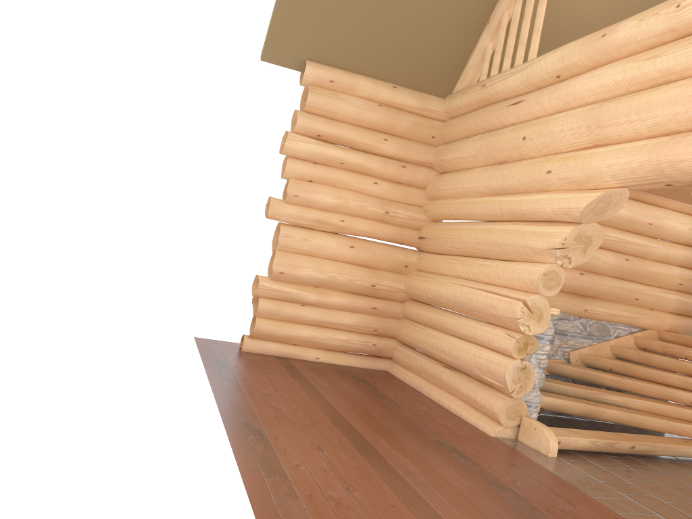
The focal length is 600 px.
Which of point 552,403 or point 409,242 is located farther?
point 409,242

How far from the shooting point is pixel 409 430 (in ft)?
20.2

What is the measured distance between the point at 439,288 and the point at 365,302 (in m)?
1.48

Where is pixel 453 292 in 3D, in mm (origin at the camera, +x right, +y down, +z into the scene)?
(1408, 437, 7827)

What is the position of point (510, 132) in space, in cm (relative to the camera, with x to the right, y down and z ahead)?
(202, -156, 737)

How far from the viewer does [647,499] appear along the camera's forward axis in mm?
5381

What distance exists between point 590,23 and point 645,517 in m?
7.03

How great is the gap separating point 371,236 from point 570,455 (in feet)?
14.2

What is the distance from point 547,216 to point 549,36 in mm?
3909

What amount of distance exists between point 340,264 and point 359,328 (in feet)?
3.46

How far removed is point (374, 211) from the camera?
919 centimetres

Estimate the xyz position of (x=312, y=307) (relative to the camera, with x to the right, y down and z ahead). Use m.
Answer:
(-0.51, 0.72, 9.10)

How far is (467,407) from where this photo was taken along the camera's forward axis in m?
7.24

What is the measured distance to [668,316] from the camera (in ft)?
28.6

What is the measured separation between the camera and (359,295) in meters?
9.32

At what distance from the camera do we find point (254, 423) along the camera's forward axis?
542cm

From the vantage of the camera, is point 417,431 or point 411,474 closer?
point 411,474

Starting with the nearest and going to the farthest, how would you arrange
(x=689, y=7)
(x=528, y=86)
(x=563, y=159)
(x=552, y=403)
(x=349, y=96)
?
(x=689, y=7)
(x=563, y=159)
(x=552, y=403)
(x=528, y=86)
(x=349, y=96)

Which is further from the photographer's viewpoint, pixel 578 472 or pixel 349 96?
pixel 349 96

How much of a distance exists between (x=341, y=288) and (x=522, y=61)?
13.4 feet

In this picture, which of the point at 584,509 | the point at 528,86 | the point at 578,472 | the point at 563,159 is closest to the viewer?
the point at 584,509

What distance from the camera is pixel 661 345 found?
8.35 metres

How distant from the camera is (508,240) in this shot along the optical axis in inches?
279
